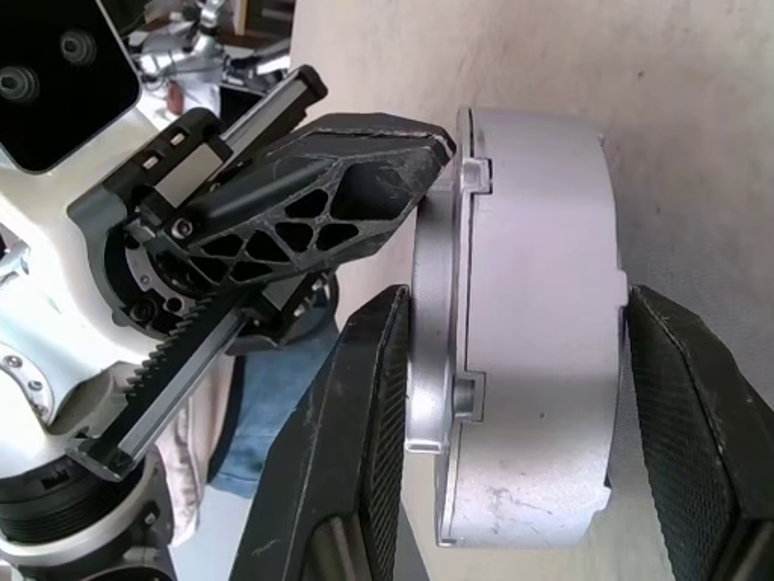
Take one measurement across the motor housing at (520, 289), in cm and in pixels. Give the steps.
Actual size ≈ 7.3 cm
Opposite edges: (509, 546), (528, 114)
Size in pixels = √((528 − 509)² + (546 − 114)²) = 432 px
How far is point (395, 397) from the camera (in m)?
0.08
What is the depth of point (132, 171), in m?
0.14
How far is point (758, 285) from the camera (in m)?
0.10
